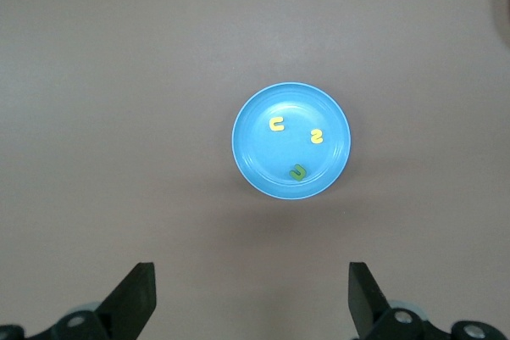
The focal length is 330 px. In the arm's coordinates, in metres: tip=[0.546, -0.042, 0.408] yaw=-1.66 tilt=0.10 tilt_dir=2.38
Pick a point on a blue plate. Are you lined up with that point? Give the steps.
Blue plate: at (291, 136)
Spot straight below the gripper: (282, 142)
Gap right in the image ≈ 0.014 m
Gap up in the image ≈ 0.009 m
Image right, in the arm's axes = (cos(yaw), sin(yaw)) = (cos(-1.66), sin(-1.66)) = (-0.089, -0.996)
Image up, in the arm's axes = (-sin(yaw), cos(yaw)) = (0.996, -0.089)
Move = gap right × image right + gap up × image up = 0.014 × (-0.089, -0.996) + 0.009 × (0.996, -0.089) = (0.008, -0.015) m
Target = tip + move = (0.546, -0.042) + (0.008, -0.015) = (0.554, -0.057) m
Length of the move = √(0.008² + (-0.015)²) = 0.017 m
Lined up (within 0.02 m)? 0.017 < 0.02, so yes
